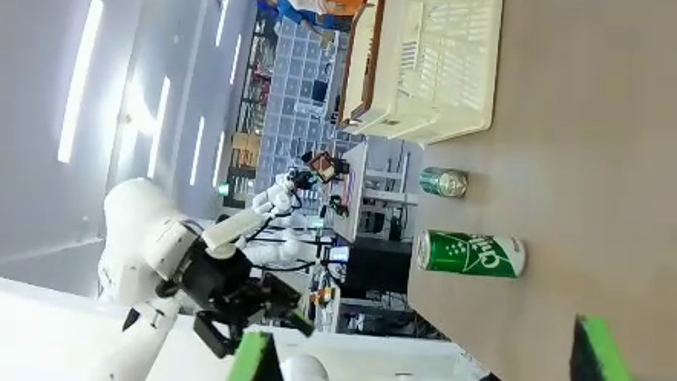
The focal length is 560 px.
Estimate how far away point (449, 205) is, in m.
1.069
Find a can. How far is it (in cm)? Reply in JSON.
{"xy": [466, 254], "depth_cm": 65.6}
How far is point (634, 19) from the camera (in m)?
0.498
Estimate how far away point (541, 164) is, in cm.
68.6
